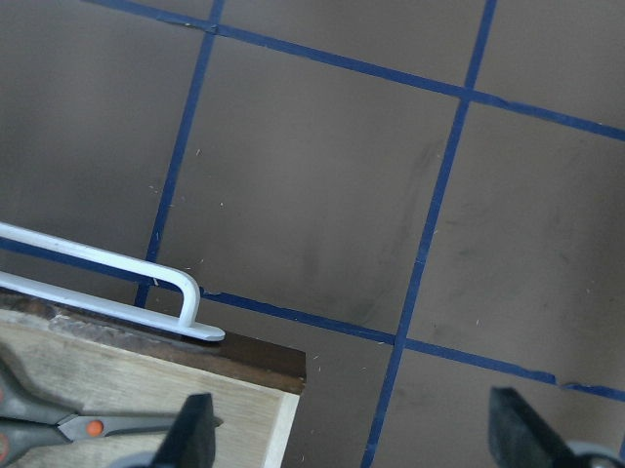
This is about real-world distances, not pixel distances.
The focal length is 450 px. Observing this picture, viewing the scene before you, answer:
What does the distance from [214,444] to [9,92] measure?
412mm

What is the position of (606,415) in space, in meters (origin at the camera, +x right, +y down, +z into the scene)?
(0.279, 0.172, 0.429)

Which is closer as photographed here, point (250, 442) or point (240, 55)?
point (250, 442)

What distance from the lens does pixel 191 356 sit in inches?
9.48

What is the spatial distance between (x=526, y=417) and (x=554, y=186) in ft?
1.159

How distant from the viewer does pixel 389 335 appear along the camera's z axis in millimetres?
424

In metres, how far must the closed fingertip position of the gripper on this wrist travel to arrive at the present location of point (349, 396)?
0.282

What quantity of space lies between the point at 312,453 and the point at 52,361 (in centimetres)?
24.6

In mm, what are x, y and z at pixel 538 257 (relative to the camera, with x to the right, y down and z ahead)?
(210, 21, 423)

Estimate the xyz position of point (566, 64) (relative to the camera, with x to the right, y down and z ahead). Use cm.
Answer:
(23.3, -15.8, 41.6)

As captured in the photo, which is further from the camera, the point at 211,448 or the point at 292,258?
the point at 292,258

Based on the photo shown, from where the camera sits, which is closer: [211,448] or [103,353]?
[211,448]

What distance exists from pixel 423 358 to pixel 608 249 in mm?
202

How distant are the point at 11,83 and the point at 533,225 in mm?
498

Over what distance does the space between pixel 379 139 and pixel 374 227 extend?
0.081m

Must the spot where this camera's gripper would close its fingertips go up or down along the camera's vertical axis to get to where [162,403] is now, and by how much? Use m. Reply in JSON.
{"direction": "down", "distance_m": 0.055}

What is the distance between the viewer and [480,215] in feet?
1.381

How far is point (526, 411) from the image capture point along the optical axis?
127mm

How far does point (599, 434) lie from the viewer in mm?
430

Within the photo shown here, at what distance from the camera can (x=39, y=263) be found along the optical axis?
41.9 centimetres

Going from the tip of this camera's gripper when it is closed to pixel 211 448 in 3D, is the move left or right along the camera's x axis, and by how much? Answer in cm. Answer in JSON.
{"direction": "left", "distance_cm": 4.4}

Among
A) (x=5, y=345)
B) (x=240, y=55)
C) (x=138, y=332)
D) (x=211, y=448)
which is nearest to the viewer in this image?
(x=211, y=448)

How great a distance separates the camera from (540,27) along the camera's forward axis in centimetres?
41.4

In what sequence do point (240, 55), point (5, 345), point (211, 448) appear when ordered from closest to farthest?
point (211, 448)
point (5, 345)
point (240, 55)

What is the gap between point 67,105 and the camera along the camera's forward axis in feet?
1.353

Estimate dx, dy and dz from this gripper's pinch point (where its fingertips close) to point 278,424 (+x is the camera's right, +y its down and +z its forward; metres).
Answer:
(-0.032, 0.051, 0.099)

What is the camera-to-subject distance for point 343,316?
0.423 m
